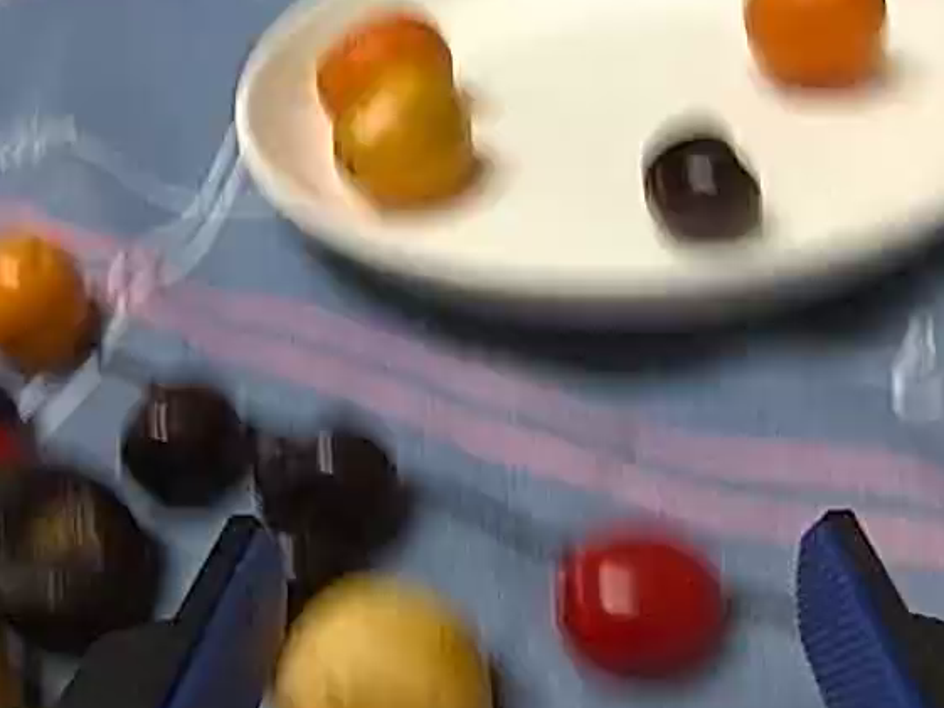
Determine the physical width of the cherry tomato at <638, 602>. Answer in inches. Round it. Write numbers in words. One inch.
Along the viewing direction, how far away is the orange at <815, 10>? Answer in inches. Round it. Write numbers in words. Twelve inches.
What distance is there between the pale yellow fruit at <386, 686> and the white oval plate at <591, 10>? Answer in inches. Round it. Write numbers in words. Eleven inches.
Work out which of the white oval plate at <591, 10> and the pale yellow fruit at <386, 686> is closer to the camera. The pale yellow fruit.
